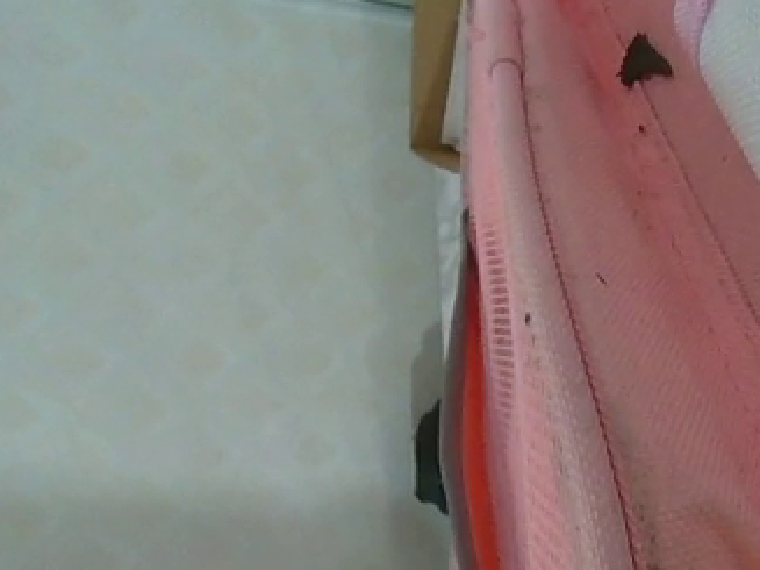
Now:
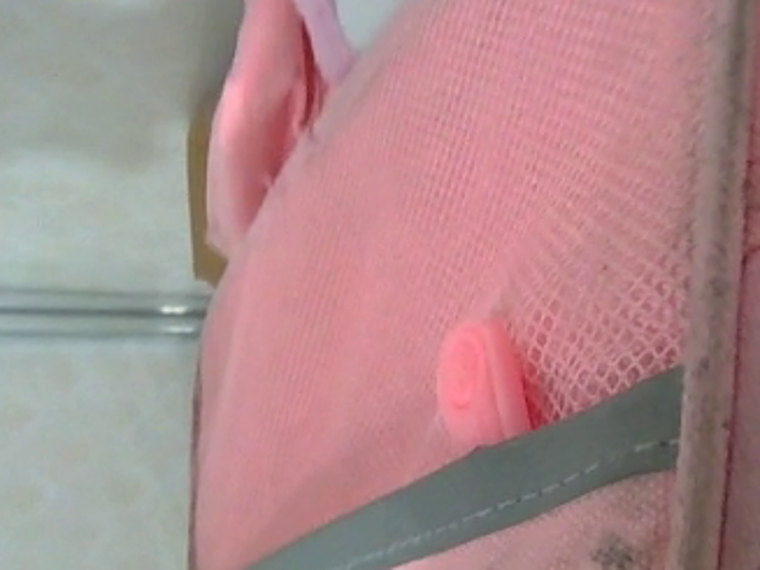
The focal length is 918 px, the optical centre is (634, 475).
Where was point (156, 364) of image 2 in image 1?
[339, 32]
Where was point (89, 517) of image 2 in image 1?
[257, 203]
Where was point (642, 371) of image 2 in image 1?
moved
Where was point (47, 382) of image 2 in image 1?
[219, 34]
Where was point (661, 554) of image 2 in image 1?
moved
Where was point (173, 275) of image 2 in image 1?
out of view
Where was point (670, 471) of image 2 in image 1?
moved
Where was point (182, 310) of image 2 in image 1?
out of view
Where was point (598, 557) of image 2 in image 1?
moved
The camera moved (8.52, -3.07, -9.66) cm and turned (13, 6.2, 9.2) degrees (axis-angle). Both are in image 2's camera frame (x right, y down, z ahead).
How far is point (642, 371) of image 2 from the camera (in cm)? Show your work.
Same point in image 1: it moved, so can't triangulate
Depth by eye ≈ 8.5 cm
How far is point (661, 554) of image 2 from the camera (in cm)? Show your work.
Same point in image 1: it moved, so can't triangulate
Depth by eye ≈ 8.2 cm
